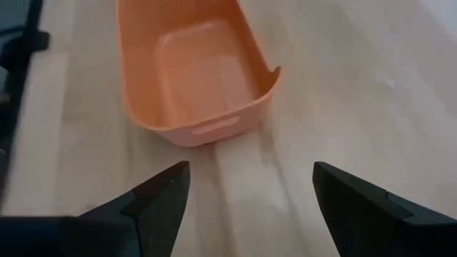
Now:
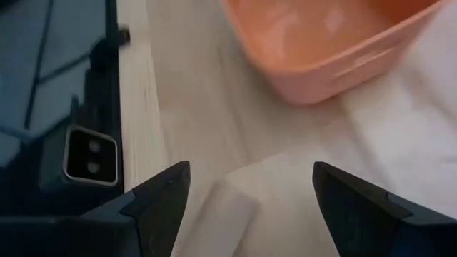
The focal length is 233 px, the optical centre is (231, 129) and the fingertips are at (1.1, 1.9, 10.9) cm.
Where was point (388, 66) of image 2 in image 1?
[246, 128]
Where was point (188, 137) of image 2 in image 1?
[81, 158]
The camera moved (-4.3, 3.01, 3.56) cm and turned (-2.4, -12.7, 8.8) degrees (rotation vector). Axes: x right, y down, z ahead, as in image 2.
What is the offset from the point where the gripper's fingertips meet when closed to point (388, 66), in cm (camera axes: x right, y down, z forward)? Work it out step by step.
In image 1: (246, 128)
Lens distortion: small
Corrected for the turn = (246, 128) rotated by (2.4, 12.7, -8.8) degrees = (298, 112)
Parallax in x = 298 − 388 = -90 px
Pixels from centre = 298 − 231 = 67 px
Depth = (focal length × move right − pixels from centre × move ahead) / parallax = (233 × (-4.3) − 67 × 3.56) / (-90) = (-1001.9 − 238.52) / (-90) = -1240.42 / (-90) = 13.8 cm
Right of the camera ≈ 9.5 cm
Down from the camera ≈ -3.7 cm
From the fingertips = (right, down, depth) − fingertips = (9.5, -3.7, 13.8) − (1.1, 1.9, 10.9) = (8.4, -5.6, 2.9) cm
If I closed now, would that point be between the fingertips? no
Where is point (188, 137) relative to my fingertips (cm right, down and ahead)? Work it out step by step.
In image 1: (81, 158)
Lens distortion: small
Corrected for the turn = (81, 158) rotated by (2.4, 12.7, -8.8) degrees = (151, 162)
Parallax in x = 151 − 188 = -37 px
Pixels from centre = 151 − 231 = -80 px
Depth = (focal length × move right − pixels from centre × move ahead) / parallax = (233 × (-4.3) − (-80) × 3.56) / (-37) = (-1001.9 − (-284.8)) / (-37) = -717.1 / (-37) = 19.4 cm
Right of the camera = (x − centre x) × depth / focal length = (188 − 231) × 19.4 / 233 = -3.6 cm
Down from the camera = (y − centre y) × depth / focal length = (137 − 129) × 19.4 / 233 = 0.7 cm
From the fingertips = (right, down, depth) − fingertips = (-3.6, 0.7, 19.4) − (1.1, 1.9, 10.9) = (-4.7, -1.2, 8.5) cm
If I closed now, would that point be between the fingertips? no
